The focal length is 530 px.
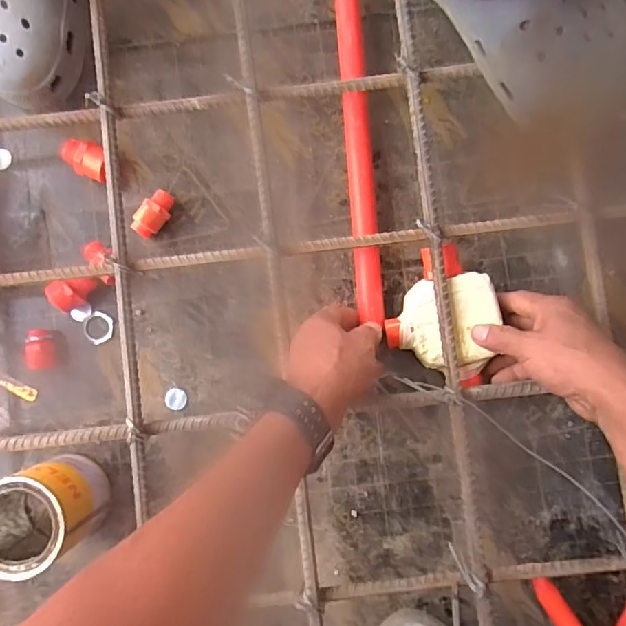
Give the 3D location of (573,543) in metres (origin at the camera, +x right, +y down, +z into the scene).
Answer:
(0.255, 0.225, 0.517)

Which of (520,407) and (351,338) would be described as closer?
(351,338)

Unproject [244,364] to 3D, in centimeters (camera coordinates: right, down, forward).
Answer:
(-7.1, 5.4, 55.1)

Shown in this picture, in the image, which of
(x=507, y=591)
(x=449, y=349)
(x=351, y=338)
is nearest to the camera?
(x=351, y=338)

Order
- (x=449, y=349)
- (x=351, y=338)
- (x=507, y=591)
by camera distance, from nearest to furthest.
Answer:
1. (x=351, y=338)
2. (x=449, y=349)
3. (x=507, y=591)

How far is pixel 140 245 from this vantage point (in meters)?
0.54

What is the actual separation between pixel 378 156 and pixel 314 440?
12.43 inches

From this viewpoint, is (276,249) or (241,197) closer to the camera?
(276,249)

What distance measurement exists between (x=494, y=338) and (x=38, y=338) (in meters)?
0.44

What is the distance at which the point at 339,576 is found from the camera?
0.52 metres

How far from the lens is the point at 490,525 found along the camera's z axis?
0.52 meters

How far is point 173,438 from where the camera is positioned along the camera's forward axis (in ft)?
1.78

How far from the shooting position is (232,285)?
54.8 centimetres

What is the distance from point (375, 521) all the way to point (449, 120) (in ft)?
1.36

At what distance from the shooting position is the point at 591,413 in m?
0.40

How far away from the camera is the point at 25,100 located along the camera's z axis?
20.35 inches

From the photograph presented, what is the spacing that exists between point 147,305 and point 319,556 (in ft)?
1.01

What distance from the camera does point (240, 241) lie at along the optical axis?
0.55 metres

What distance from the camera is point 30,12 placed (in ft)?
1.59

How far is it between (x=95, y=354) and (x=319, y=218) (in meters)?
0.27

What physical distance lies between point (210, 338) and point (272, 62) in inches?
11.74

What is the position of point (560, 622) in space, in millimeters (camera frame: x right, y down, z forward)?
(225, 282, 480)
